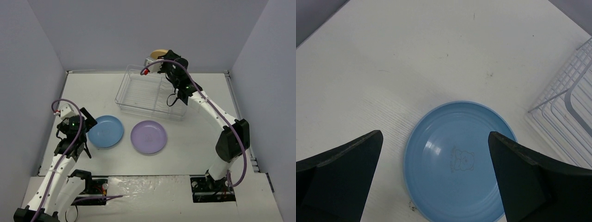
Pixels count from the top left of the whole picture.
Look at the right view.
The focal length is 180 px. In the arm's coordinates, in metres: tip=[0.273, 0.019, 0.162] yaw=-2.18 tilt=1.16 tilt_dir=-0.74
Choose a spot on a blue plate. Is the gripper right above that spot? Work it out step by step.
Blue plate: at (458, 161)
Going straight down, the gripper lands at: (413, 146)
Error right in the image: about 0.076 m
Error up in the image: about -0.022 m
Image right, in the arm's axes = (cos(yaw), sin(yaw)) = (cos(-2.18), sin(-2.18)) = (-0.572, -0.820)
Image up, in the arm's axes = (-sin(yaw), cos(yaw)) = (0.820, -0.572)
Move = error right * image right + error up * image up = 0.076 * (-0.572, -0.820) + (-0.022) * (0.820, -0.572) = (-0.062, -0.050) m
New position = tip + move = (0.273, 0.019) + (-0.062, -0.050) = (0.211, -0.031) m
Distance to move = sqrt((-0.062)^2 + (-0.050)^2) = 0.080 m
Lined up (within 0.02 m)? 0.080 >= 0.02, so no
